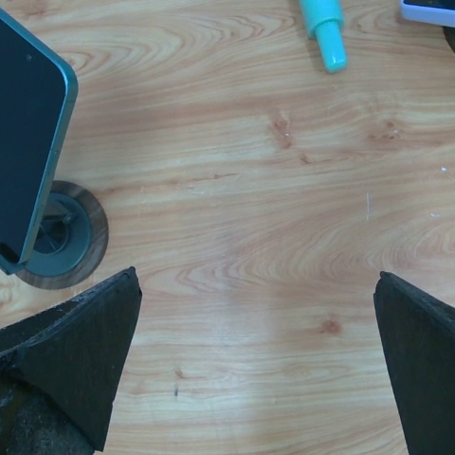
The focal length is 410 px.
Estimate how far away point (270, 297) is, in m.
0.341
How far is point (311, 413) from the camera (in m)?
0.331
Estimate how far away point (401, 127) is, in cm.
34.6
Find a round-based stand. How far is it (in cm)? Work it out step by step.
Pixel: (70, 246)
Edge pixels: (50, 289), (89, 193)
Apparent size = sqrt((89 - 50)^2 + (289 - 193)^2) = 104 px
Physical size: about 8.8 cm
Depth = focal length * physical size / apparent size = 410 * 8.8 / 104 = 34.7 cm
